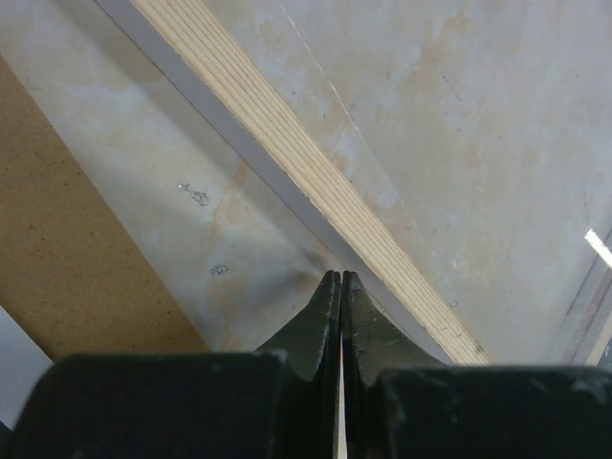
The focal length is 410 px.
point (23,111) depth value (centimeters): 10.9
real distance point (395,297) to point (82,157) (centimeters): 11.5
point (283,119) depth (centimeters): 13.5
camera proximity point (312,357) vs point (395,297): point (312,357)
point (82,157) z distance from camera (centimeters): 11.8
